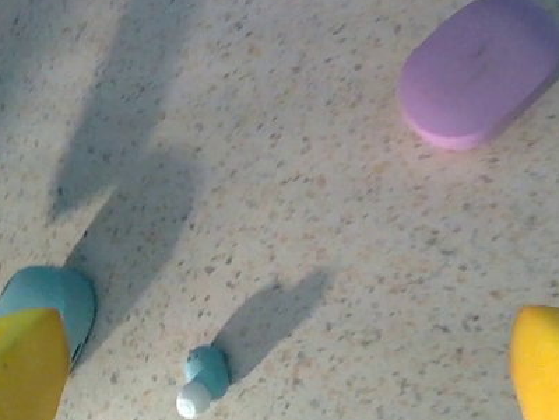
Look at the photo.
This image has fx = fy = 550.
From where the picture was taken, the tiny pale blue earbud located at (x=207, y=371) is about 21 centimeters away.
